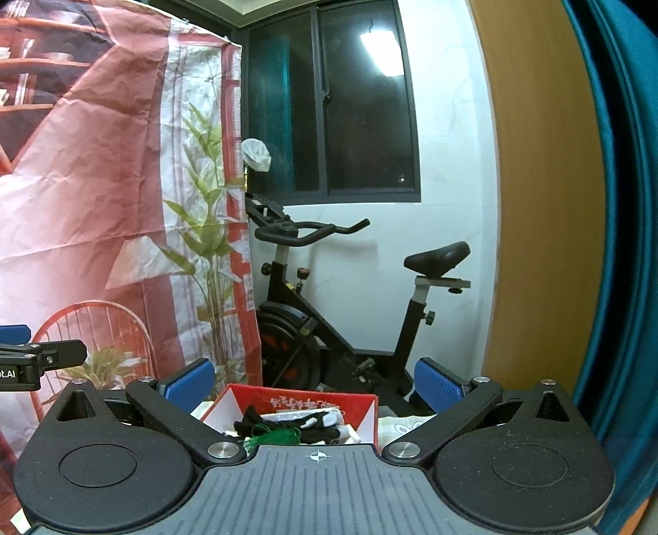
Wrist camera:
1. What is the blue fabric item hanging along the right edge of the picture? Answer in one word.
Curtain
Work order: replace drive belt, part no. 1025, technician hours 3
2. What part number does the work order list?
Part no. 1025
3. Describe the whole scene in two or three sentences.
A black and grey gripper with blue pads on its fingers fills the bottom of the view, with a red and white box of dark, green and white items just beyond it. Behind that, a black exercise bike stands against a pale wall. A printed backdrop showing plants and a chair hangs on the left.
4. From where the camera is, is the spot at pixel (290, 153) the more distant one compared to the exercise bike at (317, 323)? True or false?
True.
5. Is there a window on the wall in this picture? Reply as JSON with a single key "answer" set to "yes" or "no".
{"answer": "yes"}
